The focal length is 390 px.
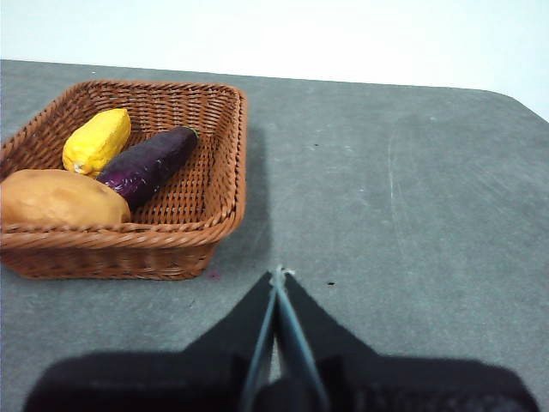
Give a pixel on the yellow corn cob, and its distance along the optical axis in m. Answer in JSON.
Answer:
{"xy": [97, 140], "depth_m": 0.348}

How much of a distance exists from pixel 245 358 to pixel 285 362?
0.039 metres

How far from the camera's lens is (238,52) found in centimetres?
68.5

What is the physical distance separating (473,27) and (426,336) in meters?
0.599

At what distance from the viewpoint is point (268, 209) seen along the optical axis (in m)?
0.366

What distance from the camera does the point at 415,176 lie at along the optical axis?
44.1 cm

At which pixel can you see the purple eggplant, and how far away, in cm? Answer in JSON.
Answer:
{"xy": [147, 164], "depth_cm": 32.9}

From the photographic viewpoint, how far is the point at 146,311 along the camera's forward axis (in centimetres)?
26.0

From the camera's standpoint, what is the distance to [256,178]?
40.9cm

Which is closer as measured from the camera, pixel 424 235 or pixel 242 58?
pixel 424 235

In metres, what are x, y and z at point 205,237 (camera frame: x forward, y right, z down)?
(0.237, -0.046, 0.020)

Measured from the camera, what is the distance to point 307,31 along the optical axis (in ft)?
2.178

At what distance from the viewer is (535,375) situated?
242 mm

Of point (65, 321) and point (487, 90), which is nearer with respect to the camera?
point (65, 321)

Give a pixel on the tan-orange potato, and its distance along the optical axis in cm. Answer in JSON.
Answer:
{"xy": [56, 200], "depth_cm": 24.5}

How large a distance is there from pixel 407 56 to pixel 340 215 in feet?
1.484

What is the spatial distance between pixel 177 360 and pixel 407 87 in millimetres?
752

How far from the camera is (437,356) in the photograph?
248 millimetres

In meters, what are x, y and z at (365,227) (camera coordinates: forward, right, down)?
(0.355, 0.078, 0.020)

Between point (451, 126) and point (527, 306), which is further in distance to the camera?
point (451, 126)
